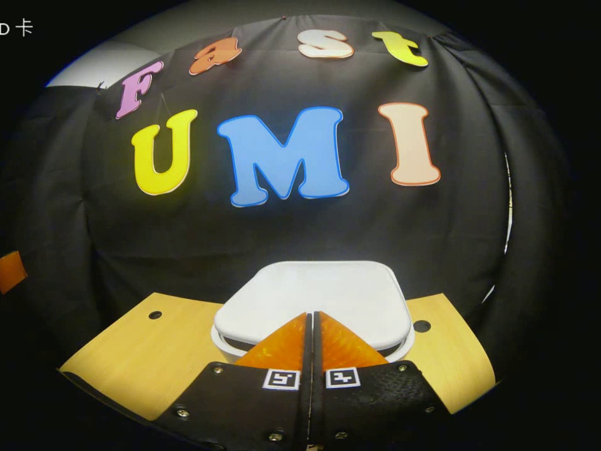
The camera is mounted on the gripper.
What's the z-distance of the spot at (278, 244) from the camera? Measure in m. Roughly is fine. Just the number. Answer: 0.57
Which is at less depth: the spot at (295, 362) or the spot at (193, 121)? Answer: spot at (295, 362)
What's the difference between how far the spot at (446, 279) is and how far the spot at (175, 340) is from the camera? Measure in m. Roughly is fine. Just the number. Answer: 0.15
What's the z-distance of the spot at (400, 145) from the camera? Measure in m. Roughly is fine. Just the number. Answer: 0.46
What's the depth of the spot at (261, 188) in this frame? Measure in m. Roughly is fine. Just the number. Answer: 0.53
